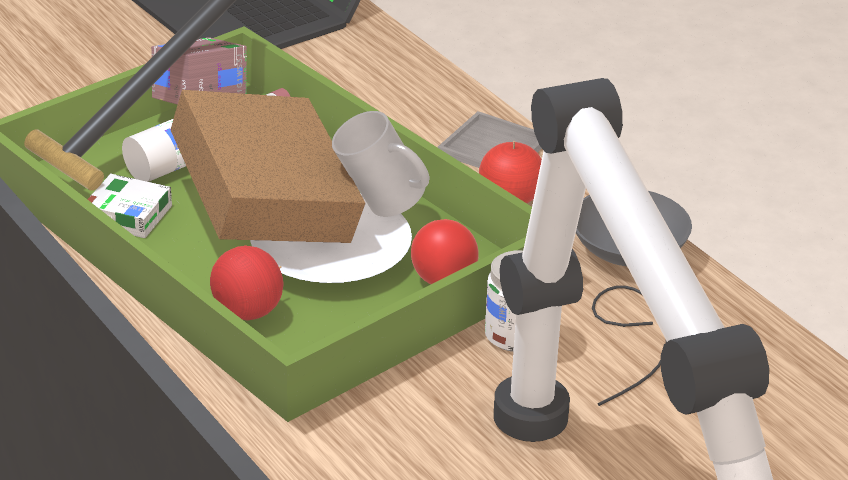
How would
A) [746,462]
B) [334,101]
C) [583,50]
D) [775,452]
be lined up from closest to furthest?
[746,462] < [775,452] < [334,101] < [583,50]

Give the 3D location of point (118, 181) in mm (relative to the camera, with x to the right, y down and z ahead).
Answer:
(-368, -70, 2385)

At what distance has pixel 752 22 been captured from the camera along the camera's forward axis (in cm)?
464.9

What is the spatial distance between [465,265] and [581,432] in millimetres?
262

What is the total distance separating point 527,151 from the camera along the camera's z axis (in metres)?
2.39

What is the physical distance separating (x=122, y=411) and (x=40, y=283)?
16.8cm

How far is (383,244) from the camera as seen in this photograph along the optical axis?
2.33 meters

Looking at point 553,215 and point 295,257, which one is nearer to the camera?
point 553,215

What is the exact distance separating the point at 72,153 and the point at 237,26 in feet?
1.47

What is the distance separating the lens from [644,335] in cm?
221.6

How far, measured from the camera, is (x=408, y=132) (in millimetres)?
2412

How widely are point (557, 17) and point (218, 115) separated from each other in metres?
2.40

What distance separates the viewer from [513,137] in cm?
254.4

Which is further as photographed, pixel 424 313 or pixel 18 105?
pixel 18 105

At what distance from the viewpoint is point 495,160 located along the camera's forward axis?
2.38 m

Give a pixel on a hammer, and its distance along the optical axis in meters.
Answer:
(121, 102), 2.407 meters

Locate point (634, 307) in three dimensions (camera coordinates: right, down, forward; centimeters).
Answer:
(24.0, 7.7, 225.8)

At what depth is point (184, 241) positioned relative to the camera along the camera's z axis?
2335 mm
